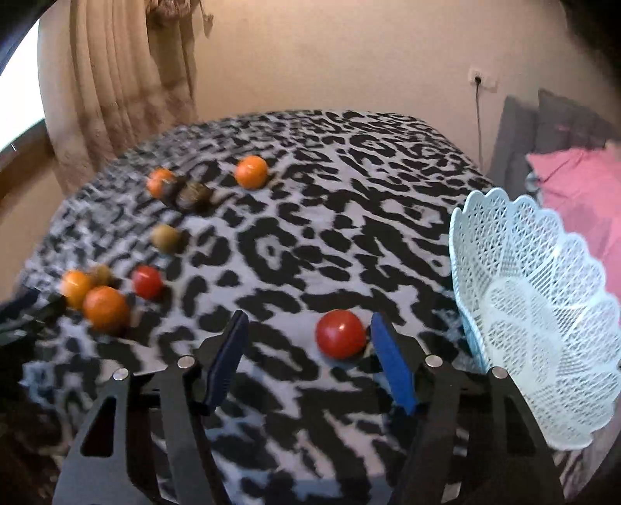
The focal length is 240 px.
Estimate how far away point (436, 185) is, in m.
0.256
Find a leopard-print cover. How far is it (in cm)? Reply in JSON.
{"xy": [348, 222], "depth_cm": 21.5}
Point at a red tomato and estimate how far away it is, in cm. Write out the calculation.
Position in the image: (339, 332)
Opposite edges: (318, 346), (361, 322)
Apparent size = sqrt((361 - 318)^2 + (346 - 322)^2) = 49 px
Real size ≈ 2.8 cm
Depth = focal length * real size / apparent size = 240 * 2.8 / 49 = 13.7 cm
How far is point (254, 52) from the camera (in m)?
0.837
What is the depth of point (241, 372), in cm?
13.0
